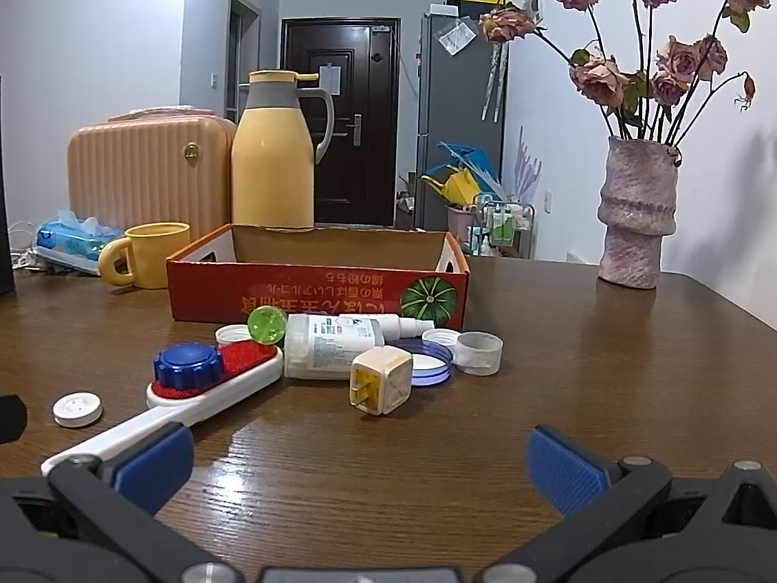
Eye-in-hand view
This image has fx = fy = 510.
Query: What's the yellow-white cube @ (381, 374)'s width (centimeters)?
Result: 4.8 cm
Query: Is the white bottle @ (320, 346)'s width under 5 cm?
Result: no
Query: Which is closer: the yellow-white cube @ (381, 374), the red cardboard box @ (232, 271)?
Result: the yellow-white cube
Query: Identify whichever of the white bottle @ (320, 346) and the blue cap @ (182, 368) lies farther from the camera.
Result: the white bottle
